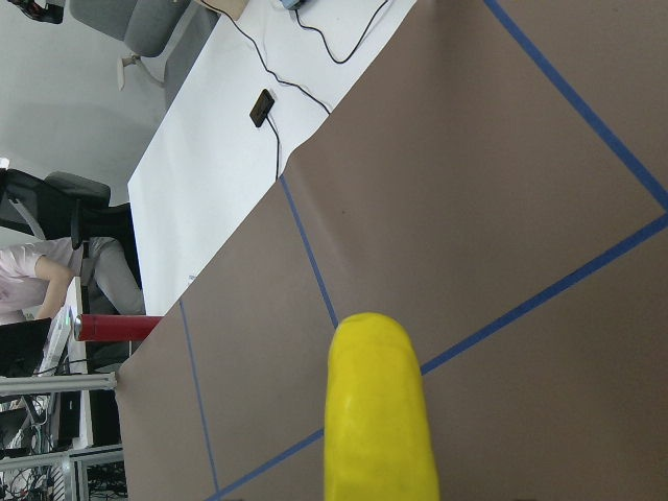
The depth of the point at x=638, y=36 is 430 millimetres.
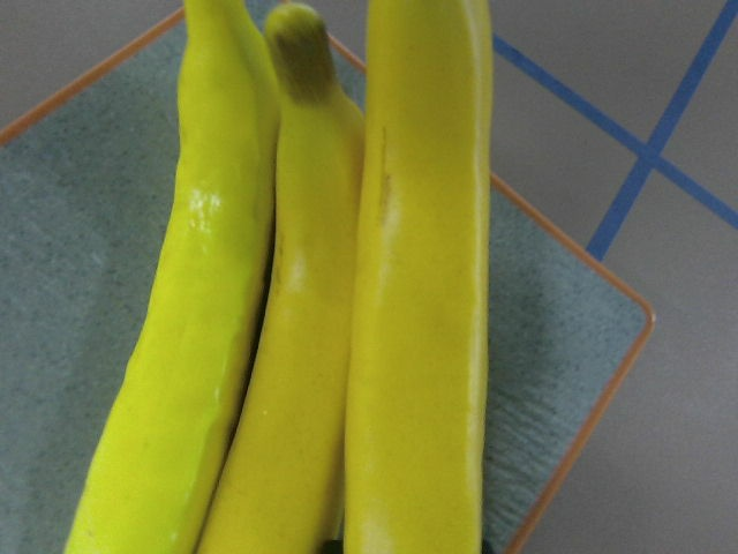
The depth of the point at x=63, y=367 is 173 millimetres.
